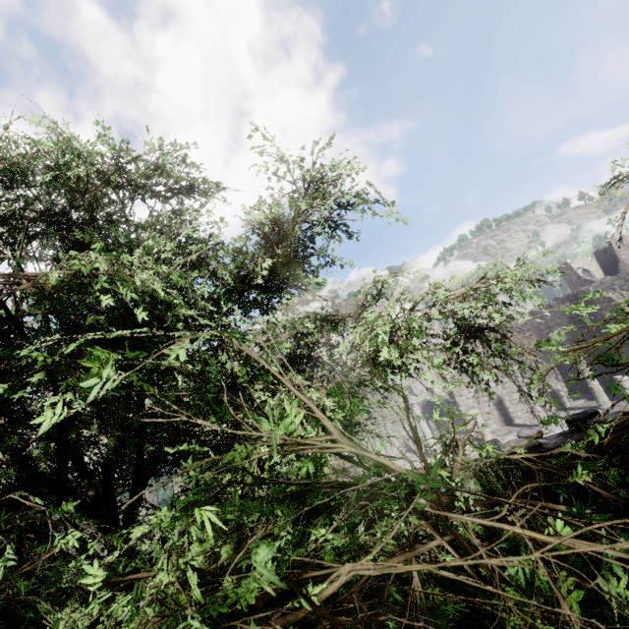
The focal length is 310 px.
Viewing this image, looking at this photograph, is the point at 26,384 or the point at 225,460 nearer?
the point at 225,460

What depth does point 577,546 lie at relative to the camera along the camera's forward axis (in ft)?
3.69

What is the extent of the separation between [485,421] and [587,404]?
6.28 meters

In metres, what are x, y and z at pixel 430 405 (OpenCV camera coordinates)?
(12.37, 9.66, 33.41)

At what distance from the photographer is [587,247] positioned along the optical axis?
232 ft

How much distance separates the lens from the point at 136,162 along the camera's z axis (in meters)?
4.95

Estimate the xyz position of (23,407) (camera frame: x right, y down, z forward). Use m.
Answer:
(-3.19, 1.02, 3.44)

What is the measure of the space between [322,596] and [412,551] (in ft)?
1.71

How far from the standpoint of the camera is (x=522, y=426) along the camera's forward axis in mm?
21672

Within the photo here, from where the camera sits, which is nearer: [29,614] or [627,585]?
[627,585]

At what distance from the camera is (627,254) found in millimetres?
36531

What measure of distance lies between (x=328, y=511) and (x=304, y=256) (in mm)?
3590

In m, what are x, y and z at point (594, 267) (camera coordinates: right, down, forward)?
(37.45, -6.25, 42.12)

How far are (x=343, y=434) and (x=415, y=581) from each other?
0.63 metres

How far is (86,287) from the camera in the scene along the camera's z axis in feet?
7.94

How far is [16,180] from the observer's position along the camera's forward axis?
3.18m

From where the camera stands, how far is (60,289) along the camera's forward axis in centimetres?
241

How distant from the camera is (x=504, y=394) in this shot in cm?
2311

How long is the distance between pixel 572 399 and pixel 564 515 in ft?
89.5

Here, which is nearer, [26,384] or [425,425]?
[26,384]

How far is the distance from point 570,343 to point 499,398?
616 cm

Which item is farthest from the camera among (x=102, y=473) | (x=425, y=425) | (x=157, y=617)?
(x=425, y=425)

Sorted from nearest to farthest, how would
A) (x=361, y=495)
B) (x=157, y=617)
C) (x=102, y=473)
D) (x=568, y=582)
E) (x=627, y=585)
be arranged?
(x=157, y=617)
(x=627, y=585)
(x=568, y=582)
(x=361, y=495)
(x=102, y=473)
